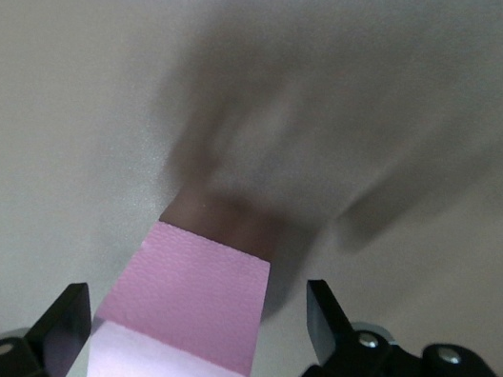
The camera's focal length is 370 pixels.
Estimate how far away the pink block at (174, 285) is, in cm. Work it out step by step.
Actual span: about 5.7 cm
Edge pixels: (128, 267), (260, 320)
Span in the image = sqrt((260 - 128)^2 + (320 - 267)^2) = 142 px
Distance from the camera = focal length * actual span / span in the image = 370 * 5.7 / 142 = 14.9 cm
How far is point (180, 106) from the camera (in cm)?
15.3
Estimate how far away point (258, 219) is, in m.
0.17
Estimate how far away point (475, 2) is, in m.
0.11
